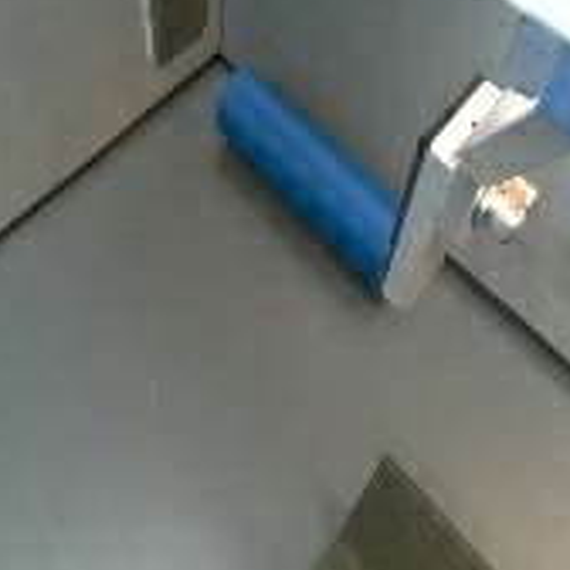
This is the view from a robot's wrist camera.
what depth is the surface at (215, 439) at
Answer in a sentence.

It's roughly 29.4 centimetres from the lens.

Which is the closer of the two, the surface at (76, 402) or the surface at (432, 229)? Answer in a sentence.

The surface at (432, 229) is closest.

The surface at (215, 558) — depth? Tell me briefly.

26.8 centimetres from the camera.

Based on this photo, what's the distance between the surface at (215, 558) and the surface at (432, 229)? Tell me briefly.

Somewhere around 19.5 centimetres.

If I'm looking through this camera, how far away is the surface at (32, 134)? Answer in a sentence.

The depth is 33.9 centimetres.

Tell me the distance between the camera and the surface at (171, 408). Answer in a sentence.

The surface at (171, 408) sits about 29.9 centimetres away.

